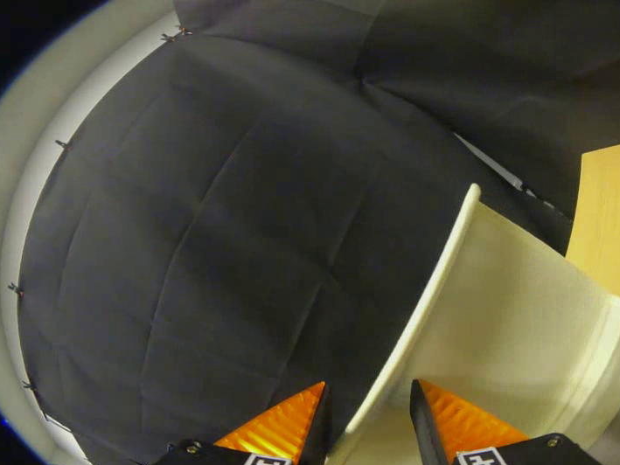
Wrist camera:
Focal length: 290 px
Compute the norm of the vector from the point at (458, 191) to the black cloth wall located at (220, 206). (in cm) Digits only.
62.8
Quick check: how far is the point at (447, 225) from the point at (191, 88) (cm)? Digits only.
91.6
Quick one: depth of the point at (191, 88) (cm)? Digits only.
75.0
depth of the black cloth wall located at (220, 206)
(in cm) Digits only.
68.5
